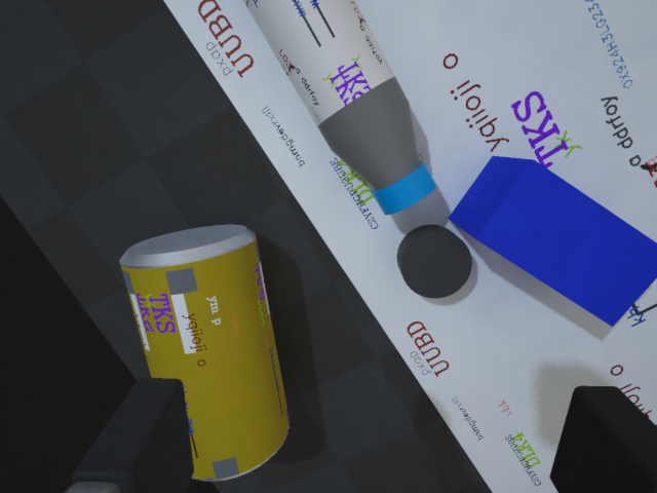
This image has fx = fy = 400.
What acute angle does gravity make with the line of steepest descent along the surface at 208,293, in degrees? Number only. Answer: 61
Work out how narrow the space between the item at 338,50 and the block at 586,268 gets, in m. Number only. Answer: 0.022
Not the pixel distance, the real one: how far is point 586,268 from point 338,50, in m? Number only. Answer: 0.146
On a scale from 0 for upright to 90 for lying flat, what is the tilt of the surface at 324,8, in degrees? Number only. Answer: 73
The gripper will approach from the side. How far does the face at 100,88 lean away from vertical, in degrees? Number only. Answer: 90
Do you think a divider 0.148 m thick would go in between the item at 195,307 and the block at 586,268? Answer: no
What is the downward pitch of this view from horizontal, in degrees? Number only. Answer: 75
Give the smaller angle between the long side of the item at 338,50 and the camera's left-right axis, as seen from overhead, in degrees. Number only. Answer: 59
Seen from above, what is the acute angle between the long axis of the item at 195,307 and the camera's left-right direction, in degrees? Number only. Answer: 82
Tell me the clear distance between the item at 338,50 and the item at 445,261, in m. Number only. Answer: 0.021
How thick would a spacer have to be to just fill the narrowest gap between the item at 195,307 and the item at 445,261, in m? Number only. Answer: 0.074
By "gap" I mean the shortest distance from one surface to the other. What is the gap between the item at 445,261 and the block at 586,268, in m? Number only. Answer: 0.005
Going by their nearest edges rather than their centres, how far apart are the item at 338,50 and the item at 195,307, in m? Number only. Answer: 0.057
